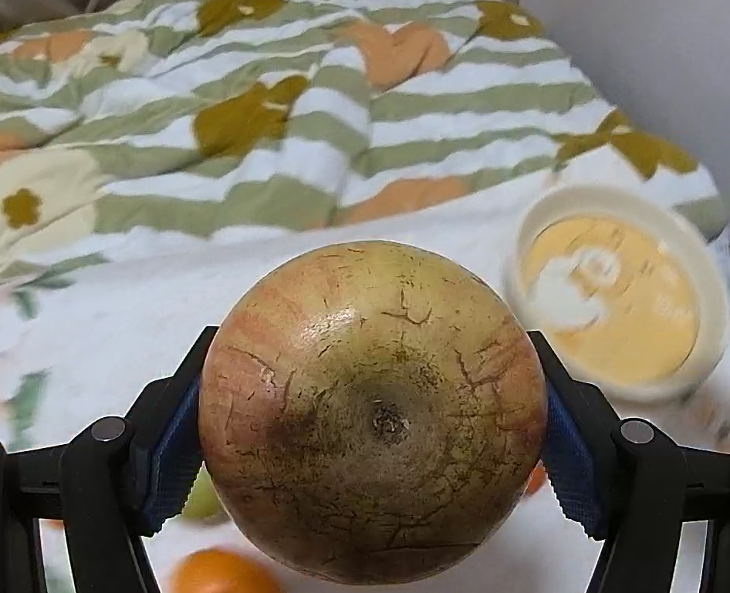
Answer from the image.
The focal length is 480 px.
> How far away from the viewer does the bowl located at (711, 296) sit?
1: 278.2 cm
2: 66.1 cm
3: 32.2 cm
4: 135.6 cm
3
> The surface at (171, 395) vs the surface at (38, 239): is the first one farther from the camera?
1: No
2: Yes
1
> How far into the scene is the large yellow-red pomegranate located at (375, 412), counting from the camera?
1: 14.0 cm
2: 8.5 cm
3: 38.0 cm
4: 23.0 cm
2
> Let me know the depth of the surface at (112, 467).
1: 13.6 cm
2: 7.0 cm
2
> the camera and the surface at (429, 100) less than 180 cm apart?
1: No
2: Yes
2
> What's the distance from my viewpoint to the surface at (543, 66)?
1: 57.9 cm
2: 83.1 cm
2
